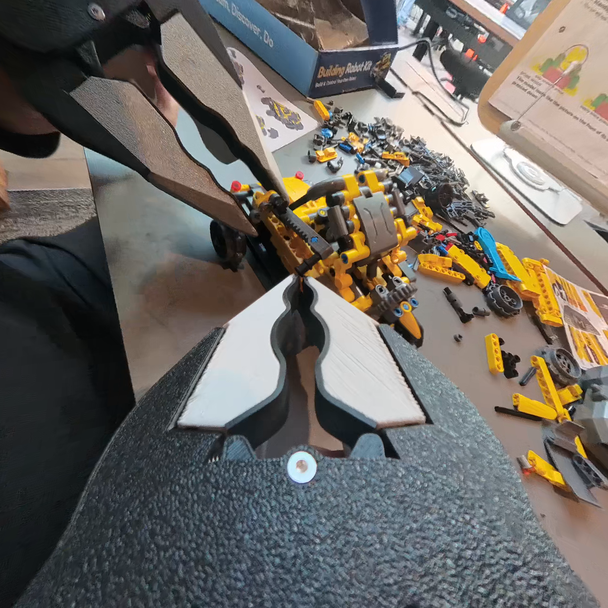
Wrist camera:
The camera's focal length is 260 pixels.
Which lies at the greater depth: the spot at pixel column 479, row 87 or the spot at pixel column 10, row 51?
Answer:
the spot at pixel column 479, row 87
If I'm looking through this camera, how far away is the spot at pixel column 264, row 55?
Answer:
around 391 mm
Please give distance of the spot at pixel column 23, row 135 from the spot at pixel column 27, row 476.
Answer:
around 201 mm
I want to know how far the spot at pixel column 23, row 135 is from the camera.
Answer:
around 159 mm
